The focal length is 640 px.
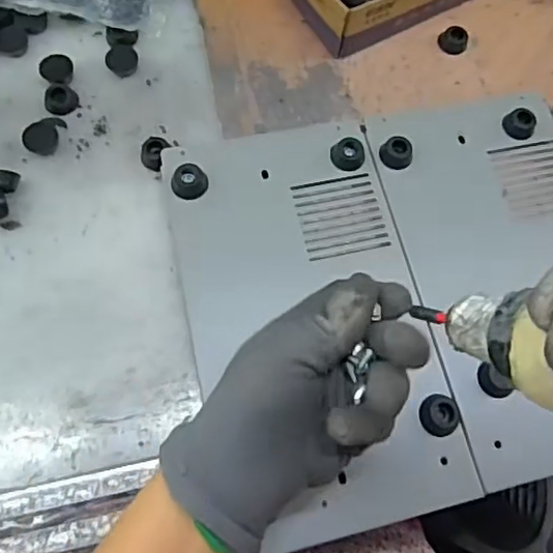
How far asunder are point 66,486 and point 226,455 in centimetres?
15.3

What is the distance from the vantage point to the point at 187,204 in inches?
17.81

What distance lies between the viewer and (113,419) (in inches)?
16.44

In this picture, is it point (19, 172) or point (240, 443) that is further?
point (19, 172)

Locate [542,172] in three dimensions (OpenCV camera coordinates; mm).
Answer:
(202, -80, 471)

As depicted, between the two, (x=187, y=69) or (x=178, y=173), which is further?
(x=187, y=69)

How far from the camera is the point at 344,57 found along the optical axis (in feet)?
1.668

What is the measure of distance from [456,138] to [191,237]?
215 millimetres

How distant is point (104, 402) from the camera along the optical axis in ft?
1.379

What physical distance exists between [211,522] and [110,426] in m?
0.143

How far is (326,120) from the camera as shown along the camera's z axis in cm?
49.3

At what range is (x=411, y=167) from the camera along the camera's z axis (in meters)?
0.465

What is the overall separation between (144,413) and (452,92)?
34.0cm

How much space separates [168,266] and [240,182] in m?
0.078

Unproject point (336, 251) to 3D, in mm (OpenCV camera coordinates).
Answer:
(42, -20, 444)

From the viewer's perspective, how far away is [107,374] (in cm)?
42.5

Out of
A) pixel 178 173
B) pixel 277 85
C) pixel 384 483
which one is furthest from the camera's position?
pixel 277 85

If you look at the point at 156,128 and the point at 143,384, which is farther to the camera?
the point at 156,128

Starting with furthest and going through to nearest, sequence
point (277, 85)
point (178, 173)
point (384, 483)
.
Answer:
point (277, 85) → point (178, 173) → point (384, 483)

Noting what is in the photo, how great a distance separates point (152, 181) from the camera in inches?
18.23

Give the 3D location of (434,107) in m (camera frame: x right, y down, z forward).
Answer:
(0.127, -0.137, 0.493)

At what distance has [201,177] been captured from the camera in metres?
0.446

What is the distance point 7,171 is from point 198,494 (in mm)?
274
